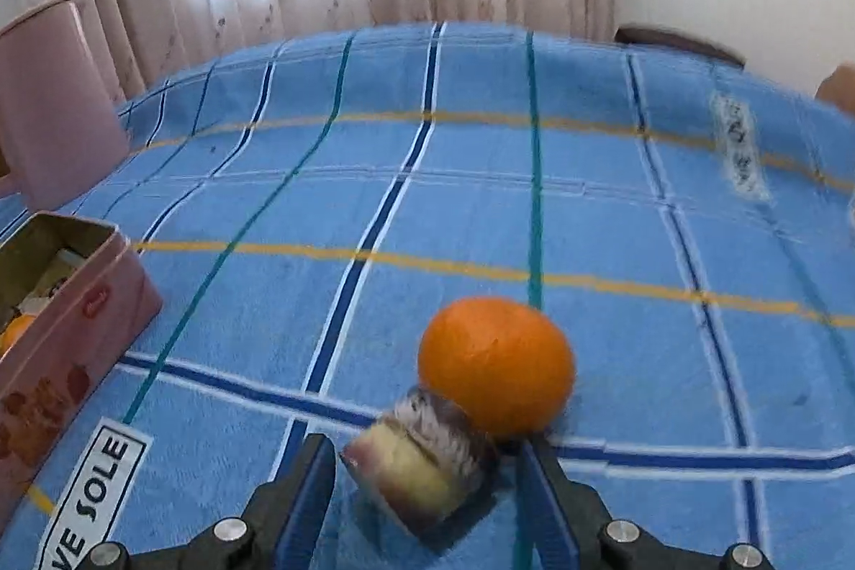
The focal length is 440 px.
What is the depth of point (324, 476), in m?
0.11
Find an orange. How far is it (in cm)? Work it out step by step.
Pixel: (491, 355)
Opposite edges: (438, 313), (560, 411)
Span in the image = sqrt((560 - 438)^2 + (411 - 313)^2) = 156 px
Physical span ≈ 4.5 cm
Depth = focal length * physical span / span in the image = 440 * 4.5 / 156 = 12.7 cm
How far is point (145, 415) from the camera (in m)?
0.15
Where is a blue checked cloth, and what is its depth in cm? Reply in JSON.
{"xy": [791, 398], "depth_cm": 12.4}
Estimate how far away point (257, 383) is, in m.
0.16
